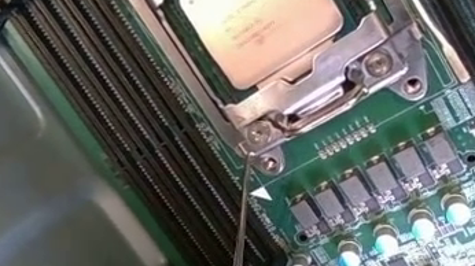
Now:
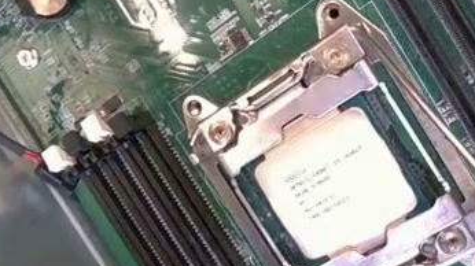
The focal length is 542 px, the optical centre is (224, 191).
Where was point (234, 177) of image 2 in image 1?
[159, 7]
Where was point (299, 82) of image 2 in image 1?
out of view
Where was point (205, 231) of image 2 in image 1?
[136, 69]
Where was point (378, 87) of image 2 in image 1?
out of view
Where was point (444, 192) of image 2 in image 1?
[369, 11]
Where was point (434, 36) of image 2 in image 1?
out of view
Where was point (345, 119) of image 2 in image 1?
out of view
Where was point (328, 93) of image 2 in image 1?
out of view
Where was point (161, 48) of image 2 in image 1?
out of view
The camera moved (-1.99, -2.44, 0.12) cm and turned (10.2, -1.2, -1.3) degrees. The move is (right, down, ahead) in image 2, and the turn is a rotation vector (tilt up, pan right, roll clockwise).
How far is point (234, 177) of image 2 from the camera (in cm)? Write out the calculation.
In image 1: (159, 7)
Lens distortion: small
Corrected for the turn = (159, 7) rotated by (-10.2, 1.2, 1.3) degrees = (176, 109)
Disparity in y = 109 - 177 = -68 px
Pixels from centre = 109 - 191 = -82 px
Depth = (focal length * move down - pixels from centre * move ahead) / disparity = (542 * (-2.44) - (-82) * 0.12) / (-68) = (-1322.48 - (-9.84)) / (-68) = -1312.64 / (-68) = 19.3 cm
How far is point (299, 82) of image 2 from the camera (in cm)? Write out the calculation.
In image 1: out of view, so can't triangulate
Estimated depth ≈ 17.5 cm
